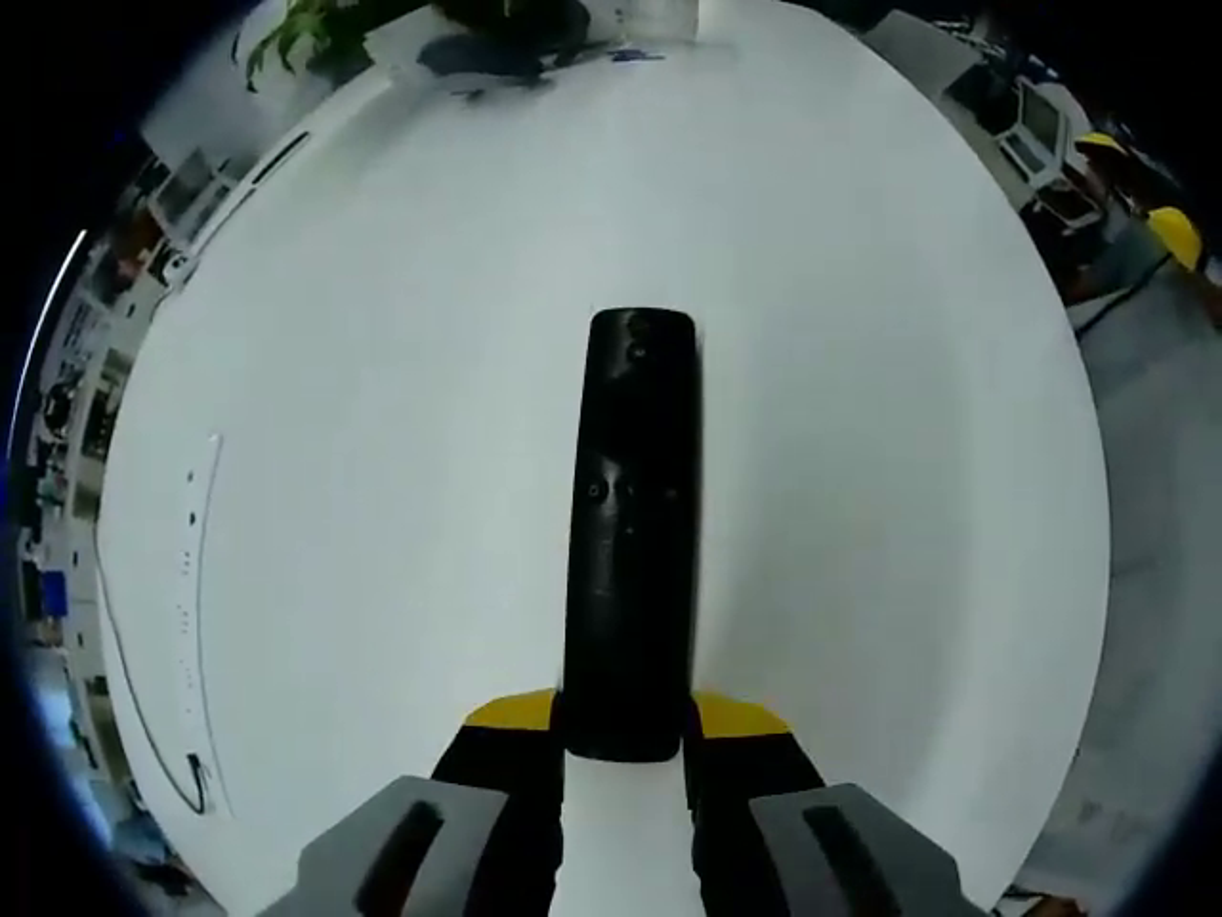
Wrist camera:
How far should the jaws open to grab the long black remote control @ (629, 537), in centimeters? Best guess: 4.0 cm.
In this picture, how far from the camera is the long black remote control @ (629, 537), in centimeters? That's 12.4 cm.
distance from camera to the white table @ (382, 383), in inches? The camera is 6.0 in from the white table @ (382, 383).
